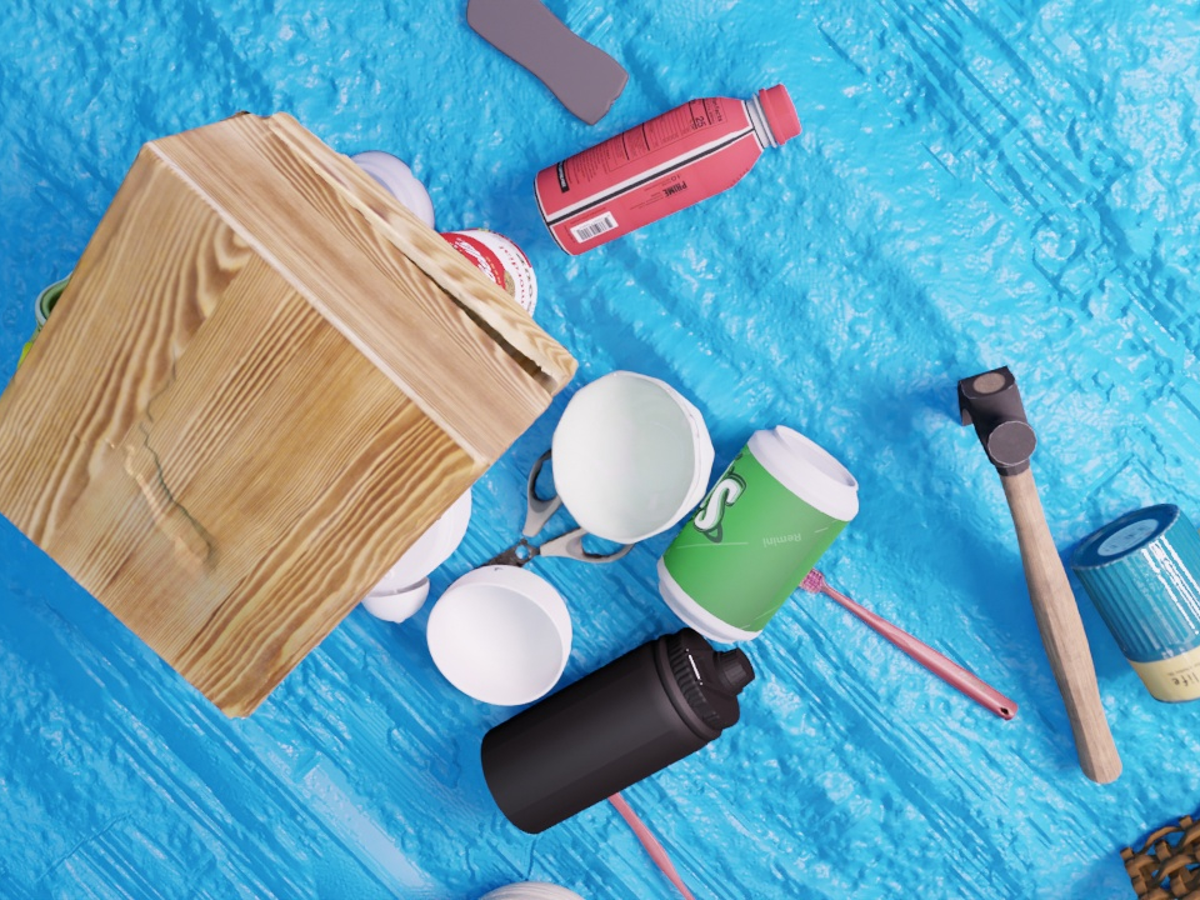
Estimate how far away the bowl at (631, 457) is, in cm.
80.0
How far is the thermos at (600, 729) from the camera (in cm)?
84.1
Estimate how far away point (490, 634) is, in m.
0.83
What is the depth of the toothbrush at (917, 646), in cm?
82.5
